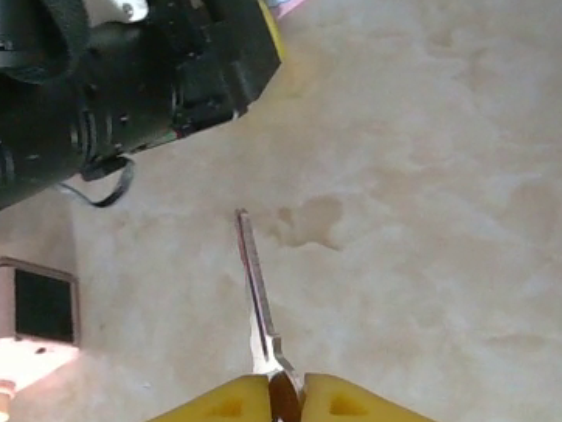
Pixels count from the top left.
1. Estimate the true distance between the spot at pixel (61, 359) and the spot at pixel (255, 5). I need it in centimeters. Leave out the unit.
24.1
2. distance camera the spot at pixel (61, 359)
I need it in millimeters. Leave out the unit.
377
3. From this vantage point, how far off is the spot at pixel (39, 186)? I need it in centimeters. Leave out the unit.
22.1
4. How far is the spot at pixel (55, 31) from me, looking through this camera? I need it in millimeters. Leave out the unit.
191
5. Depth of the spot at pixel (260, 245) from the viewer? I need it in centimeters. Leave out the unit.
32.0
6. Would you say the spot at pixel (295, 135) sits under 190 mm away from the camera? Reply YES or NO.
NO
